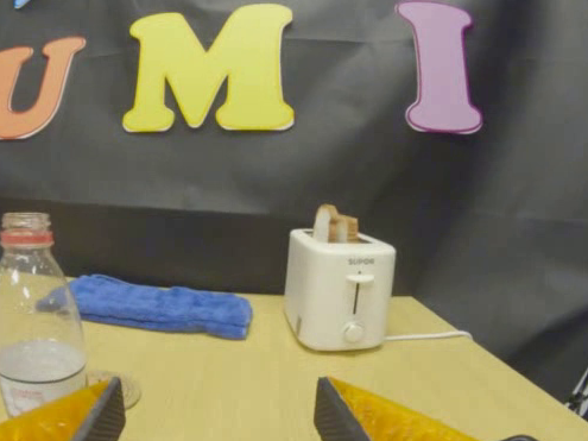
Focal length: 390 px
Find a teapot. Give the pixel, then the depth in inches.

teapot not found

Do you think point (x=377, y=143) or the white toaster at (x=341, y=290) is closer to the camera?

the white toaster at (x=341, y=290)

At which pixel can you see a bottle, and how far away, in inches?

(x=35, y=334), 6.2in

